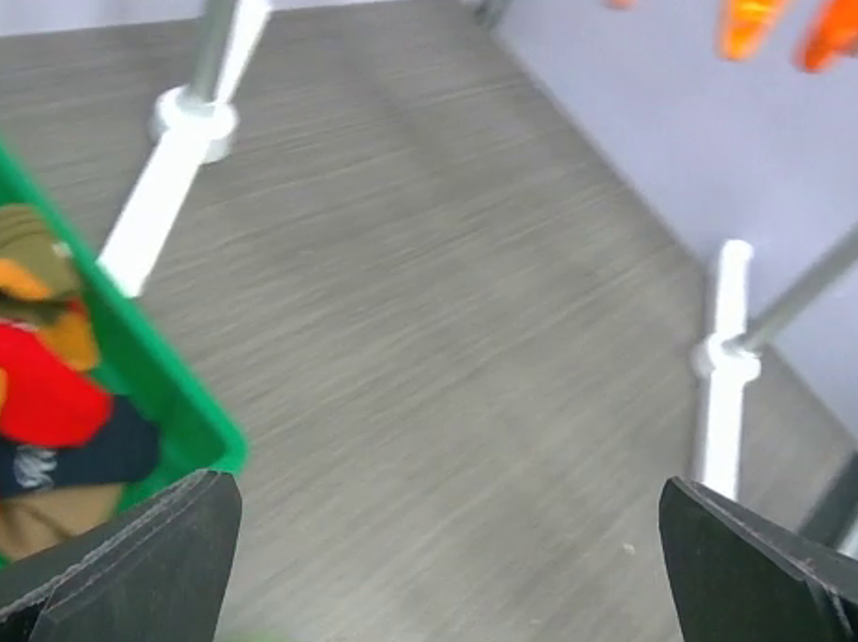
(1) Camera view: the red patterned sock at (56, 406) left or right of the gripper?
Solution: Left
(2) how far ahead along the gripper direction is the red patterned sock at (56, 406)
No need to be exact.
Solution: 0.15 m
